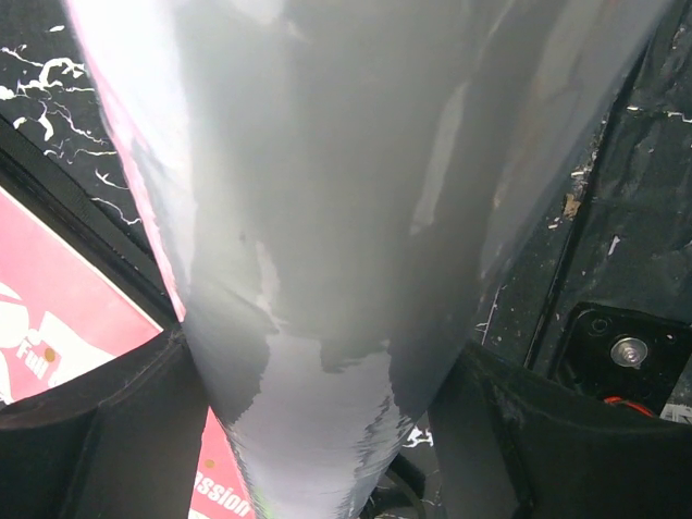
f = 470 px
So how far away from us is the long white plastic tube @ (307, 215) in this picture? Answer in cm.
~5.5 cm

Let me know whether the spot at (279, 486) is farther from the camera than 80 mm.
Yes

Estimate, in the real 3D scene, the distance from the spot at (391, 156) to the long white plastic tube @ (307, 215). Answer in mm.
~12 mm

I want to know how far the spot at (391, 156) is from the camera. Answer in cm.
~5.1 cm

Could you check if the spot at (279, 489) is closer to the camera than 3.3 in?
No

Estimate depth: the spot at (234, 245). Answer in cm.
~6.0 cm

